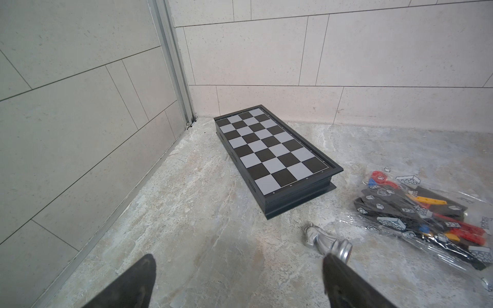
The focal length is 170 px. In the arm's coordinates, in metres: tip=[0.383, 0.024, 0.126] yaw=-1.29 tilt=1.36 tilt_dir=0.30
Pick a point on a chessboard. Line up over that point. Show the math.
Chessboard: at (278, 162)
Going straight down, the gripper lands: below the image
Offset right in the image ≈ 0.061 m
Offset up in the image ≈ 0.172 m
Image right, in the arm's axes = (cos(yaw), sin(yaw)) = (cos(-1.29), sin(-1.29)) = (0.277, -0.961)
Image up, in the arm's axes = (-sin(yaw), cos(yaw)) = (0.961, 0.277)
Move = offset right × image right + offset up × image up = 0.061 × (0.277, -0.961) + 0.172 × (0.961, 0.277) = (0.182, -0.011) m
Goal = tip + move = (0.383, 0.024) + (0.182, -0.011) = (0.565, 0.013) m
Length of the move = √(0.182² + (-0.011)²) = 0.182 m
Already lined up (within 0.02 m)? 0.182 ≥ 0.02, so no
